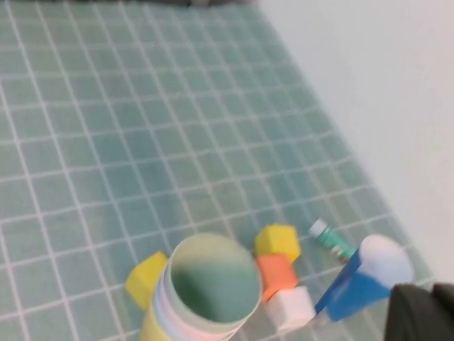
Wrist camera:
Poking the orange cube near (277, 273) so it drifts toward the blue cup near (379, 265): left or right side, as the camera sees it?
(a) left
(b) right
a
If this photo were cropped to just its right half, would most of the blue cup survive the crop?
(a) yes
(b) no
a
